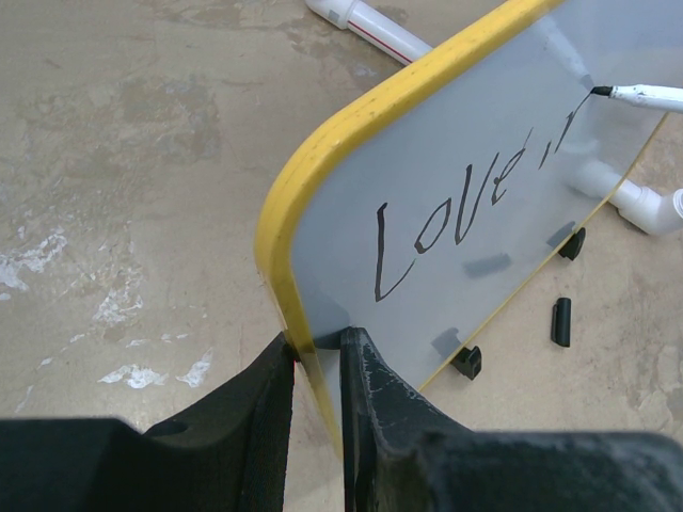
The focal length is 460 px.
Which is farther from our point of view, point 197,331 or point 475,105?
point 197,331

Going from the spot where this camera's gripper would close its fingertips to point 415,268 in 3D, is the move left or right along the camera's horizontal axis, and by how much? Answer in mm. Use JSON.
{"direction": "right", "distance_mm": 30}

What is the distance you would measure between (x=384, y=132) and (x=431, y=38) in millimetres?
415

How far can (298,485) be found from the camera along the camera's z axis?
315 millimetres

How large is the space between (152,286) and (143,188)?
0.076 m

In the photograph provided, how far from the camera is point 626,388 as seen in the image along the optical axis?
1.274ft

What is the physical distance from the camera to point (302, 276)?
10.2cm

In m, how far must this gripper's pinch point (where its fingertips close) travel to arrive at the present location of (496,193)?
0.080

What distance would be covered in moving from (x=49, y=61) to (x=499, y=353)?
428 millimetres

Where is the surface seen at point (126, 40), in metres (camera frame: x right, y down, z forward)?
(-0.178, -0.179, 0.380)

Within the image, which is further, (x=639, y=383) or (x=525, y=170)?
(x=639, y=383)

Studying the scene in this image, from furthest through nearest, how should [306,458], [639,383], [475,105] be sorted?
[639,383] > [306,458] > [475,105]

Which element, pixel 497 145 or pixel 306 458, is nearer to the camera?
pixel 497 145

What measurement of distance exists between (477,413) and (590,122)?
242 mm

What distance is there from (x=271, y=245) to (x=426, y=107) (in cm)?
4.3

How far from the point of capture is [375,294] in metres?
0.140

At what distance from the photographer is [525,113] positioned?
0.137 meters

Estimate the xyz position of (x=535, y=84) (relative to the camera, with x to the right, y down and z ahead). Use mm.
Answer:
(55, -48, 128)

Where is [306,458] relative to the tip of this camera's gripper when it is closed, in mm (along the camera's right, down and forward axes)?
(-19, 117, 173)

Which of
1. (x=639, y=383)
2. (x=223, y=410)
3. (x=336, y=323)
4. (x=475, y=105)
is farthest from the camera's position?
(x=639, y=383)

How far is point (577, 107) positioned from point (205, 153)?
0.280 meters

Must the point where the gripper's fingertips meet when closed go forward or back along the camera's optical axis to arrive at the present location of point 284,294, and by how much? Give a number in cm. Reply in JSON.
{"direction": "back", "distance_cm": 4.7}

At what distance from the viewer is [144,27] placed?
38.7 centimetres

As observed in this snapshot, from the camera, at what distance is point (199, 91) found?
38.1 centimetres

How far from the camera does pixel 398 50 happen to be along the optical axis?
1.358 ft

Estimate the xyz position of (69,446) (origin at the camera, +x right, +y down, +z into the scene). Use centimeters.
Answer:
(-2.0, 1.4, 3.3)

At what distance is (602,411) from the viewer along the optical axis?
0.378 m
